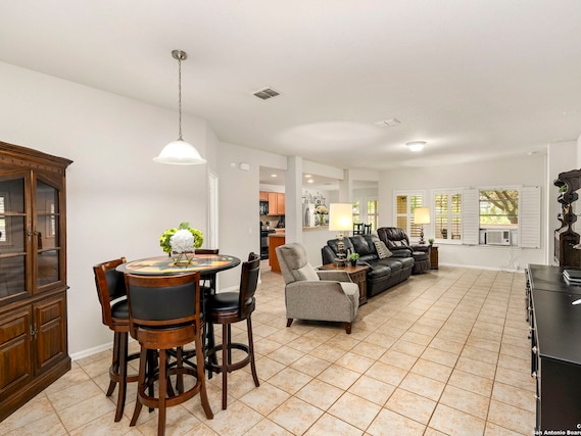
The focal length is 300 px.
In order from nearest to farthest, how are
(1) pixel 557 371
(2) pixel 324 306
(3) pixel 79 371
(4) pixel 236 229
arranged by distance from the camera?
1. (1) pixel 557 371
2. (3) pixel 79 371
3. (2) pixel 324 306
4. (4) pixel 236 229

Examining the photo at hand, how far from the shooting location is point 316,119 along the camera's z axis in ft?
13.7

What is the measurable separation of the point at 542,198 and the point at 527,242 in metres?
1.03

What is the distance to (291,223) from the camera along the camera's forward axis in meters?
6.66

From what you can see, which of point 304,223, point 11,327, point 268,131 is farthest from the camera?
point 304,223

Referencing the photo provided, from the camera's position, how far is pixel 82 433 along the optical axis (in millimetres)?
1987

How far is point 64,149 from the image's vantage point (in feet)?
9.61

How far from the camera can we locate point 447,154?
656cm

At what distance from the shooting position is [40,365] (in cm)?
248

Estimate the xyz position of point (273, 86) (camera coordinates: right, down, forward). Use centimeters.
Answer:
(-17, -132, 305)

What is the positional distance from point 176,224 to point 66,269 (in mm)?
1197

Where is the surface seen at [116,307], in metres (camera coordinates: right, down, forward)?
(-1.28, 0.66, 2.25)

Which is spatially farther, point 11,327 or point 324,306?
point 324,306

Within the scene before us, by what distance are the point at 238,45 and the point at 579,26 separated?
236cm

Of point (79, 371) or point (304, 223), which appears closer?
point (79, 371)

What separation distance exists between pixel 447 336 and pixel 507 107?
2.82 meters

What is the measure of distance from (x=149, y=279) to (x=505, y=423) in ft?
8.17

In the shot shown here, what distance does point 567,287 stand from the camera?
2522 mm

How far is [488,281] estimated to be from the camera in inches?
242

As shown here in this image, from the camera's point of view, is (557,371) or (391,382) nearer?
(557,371)

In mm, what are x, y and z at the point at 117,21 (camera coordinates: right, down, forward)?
(-1141, -1298, 2028)

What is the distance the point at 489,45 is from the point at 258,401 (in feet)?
10.5

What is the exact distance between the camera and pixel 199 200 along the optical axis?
400 centimetres
